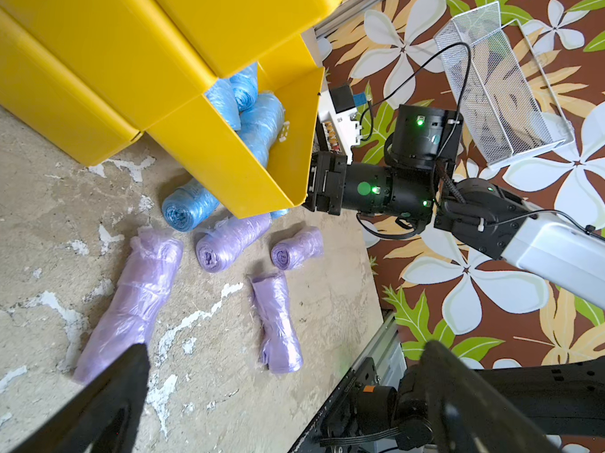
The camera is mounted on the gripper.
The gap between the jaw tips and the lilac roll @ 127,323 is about 6.5 inches.
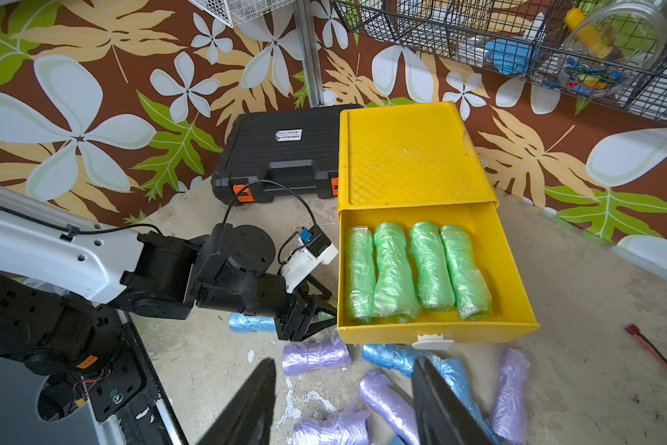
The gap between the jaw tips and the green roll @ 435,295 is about 8.4 inches.
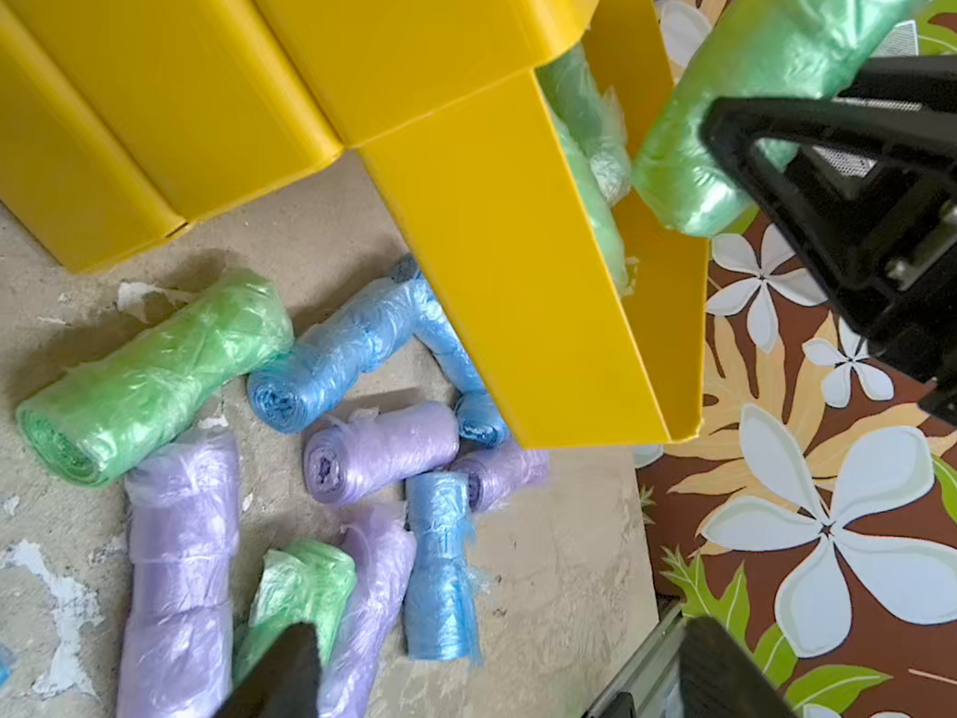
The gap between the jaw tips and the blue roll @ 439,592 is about 11.3 inches.
